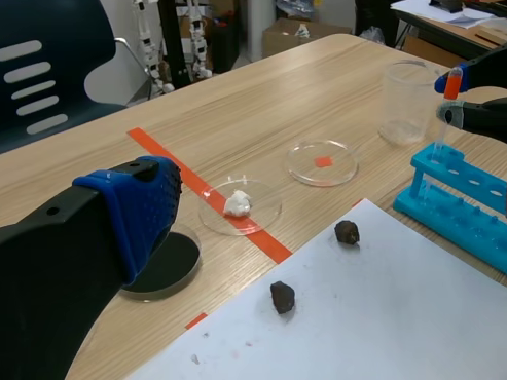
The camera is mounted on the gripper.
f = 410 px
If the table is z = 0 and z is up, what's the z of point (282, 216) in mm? 0
